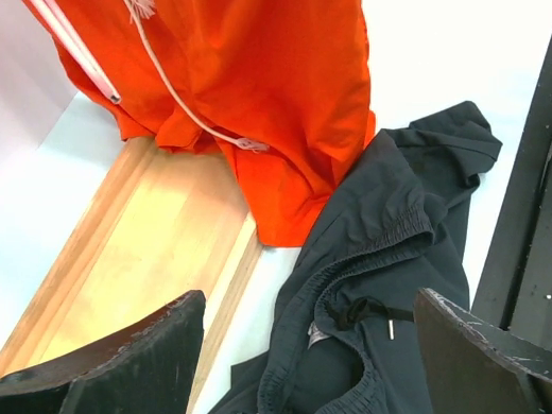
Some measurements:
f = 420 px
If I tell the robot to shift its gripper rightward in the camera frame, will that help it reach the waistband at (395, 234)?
yes

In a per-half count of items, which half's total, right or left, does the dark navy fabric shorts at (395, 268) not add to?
left

